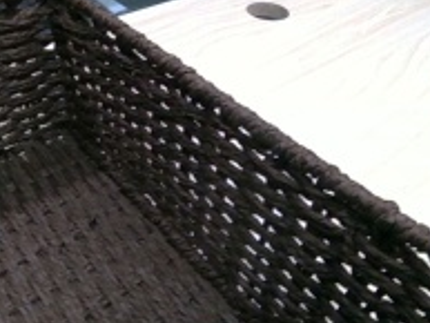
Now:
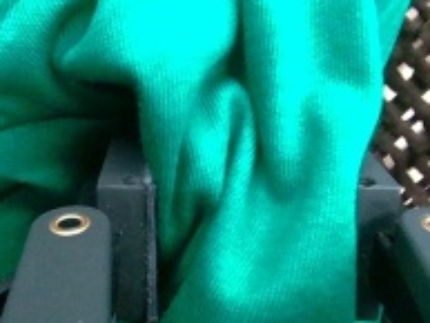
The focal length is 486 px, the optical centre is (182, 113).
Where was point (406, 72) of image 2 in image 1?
[348, 268]
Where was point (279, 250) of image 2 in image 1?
out of view
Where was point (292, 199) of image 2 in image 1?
out of view
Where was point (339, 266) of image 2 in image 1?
out of view
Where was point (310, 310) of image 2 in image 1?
out of view
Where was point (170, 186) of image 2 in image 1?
out of view
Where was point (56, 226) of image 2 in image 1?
out of view
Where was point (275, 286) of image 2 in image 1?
out of view
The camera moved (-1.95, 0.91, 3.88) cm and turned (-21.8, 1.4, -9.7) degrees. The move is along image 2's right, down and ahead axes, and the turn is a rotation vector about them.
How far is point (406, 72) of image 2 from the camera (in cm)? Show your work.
Match in image 1: (348, 268)
Lens distortion: small
Corrected for the turn = (348, 268) rotated by (21.8, -1.4, 9.7) degrees = (315, 101)
Parallax in x = 315 - 406 = -91 px
Pixels from centre = 315 - 182 = 133 px
Depth = (focal length × move right - pixels from centre × move ahead) / parallax = (486 × (-1.95) - 133 × 3.88) / (-91) = (-947.7 - 516.04) / (-91) = -1463.74 / (-91) = 16.1 cm
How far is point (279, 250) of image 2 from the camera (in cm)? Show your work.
Match in image 1: out of view, so can't triangulate
Depth ≈ 7.0 cm
